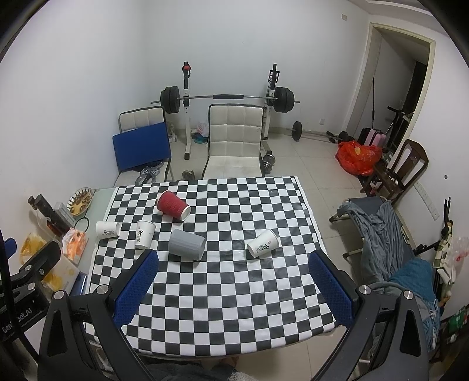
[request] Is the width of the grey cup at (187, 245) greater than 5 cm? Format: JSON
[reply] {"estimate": true}
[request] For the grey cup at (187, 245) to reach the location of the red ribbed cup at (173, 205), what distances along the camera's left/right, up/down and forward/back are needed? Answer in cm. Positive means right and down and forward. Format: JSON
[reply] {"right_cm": -7.3, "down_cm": -11.4, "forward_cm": 9.8}
